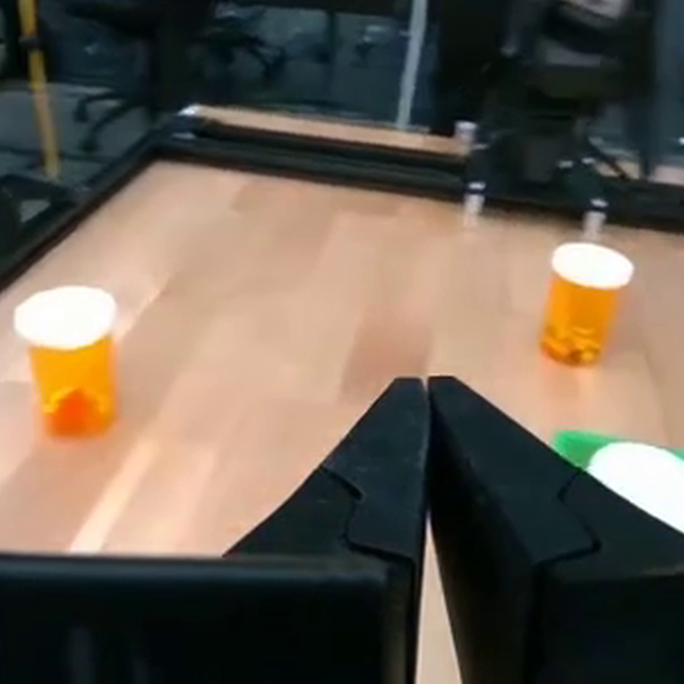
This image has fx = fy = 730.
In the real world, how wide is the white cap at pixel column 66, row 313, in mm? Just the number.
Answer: 47
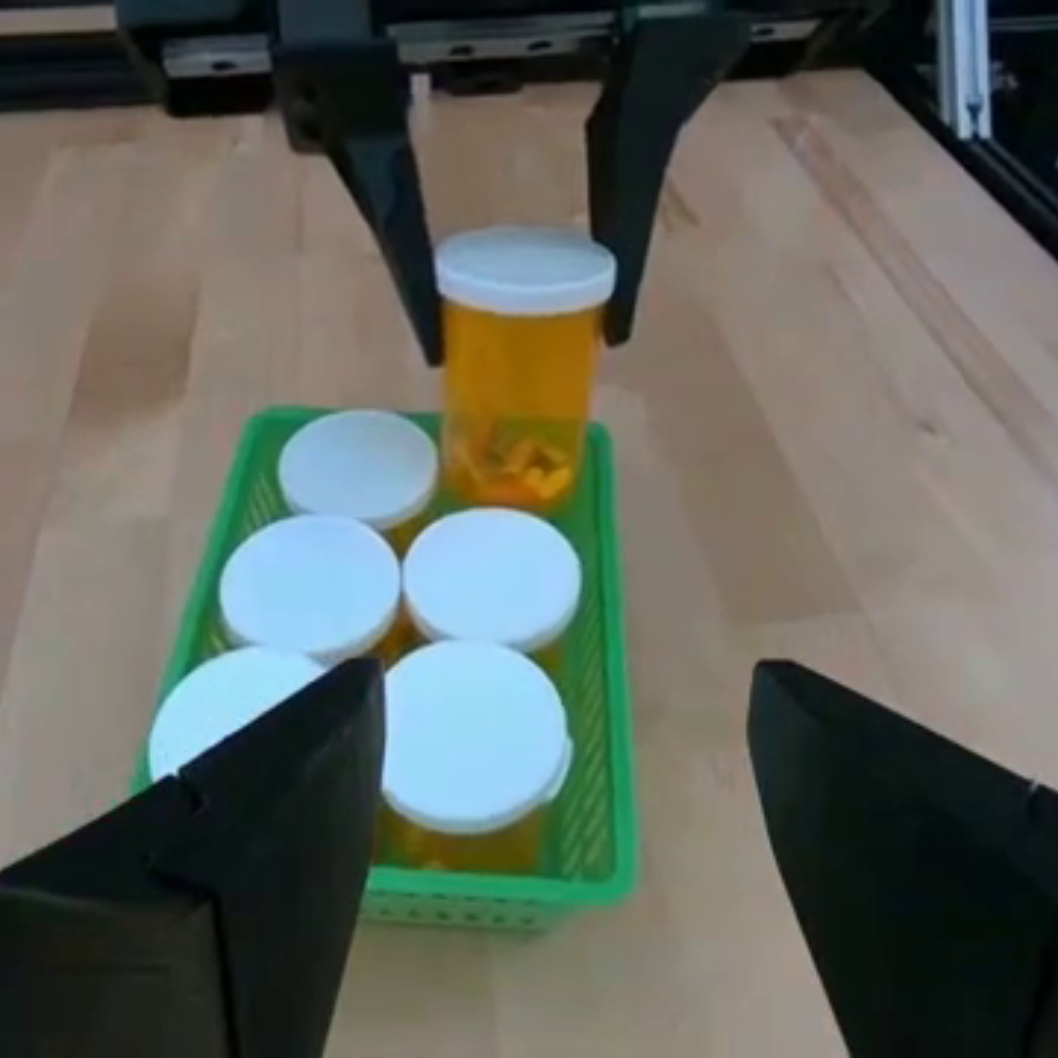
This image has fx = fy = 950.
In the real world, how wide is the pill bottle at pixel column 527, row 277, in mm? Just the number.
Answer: 39
